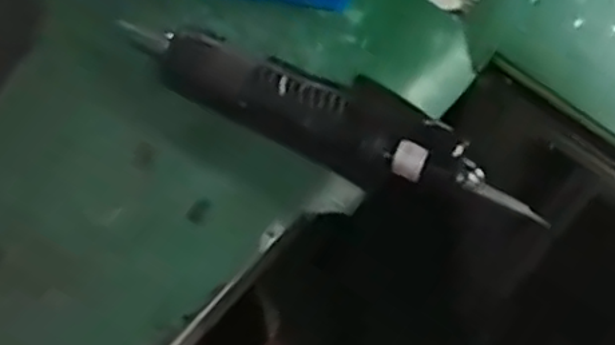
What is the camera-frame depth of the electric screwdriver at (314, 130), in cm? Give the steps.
Edges: (167, 32), (547, 227)
True size parallel to the image plane ≈ 25.3 cm
Apparent size = √((547 − 167)² + (227 − 32)²) = 427 px
Focal length ≈ 770 px
Distance from the camera = focal length × true size / apparent size = 770 × 25.3 / 427 = 45.6 cm
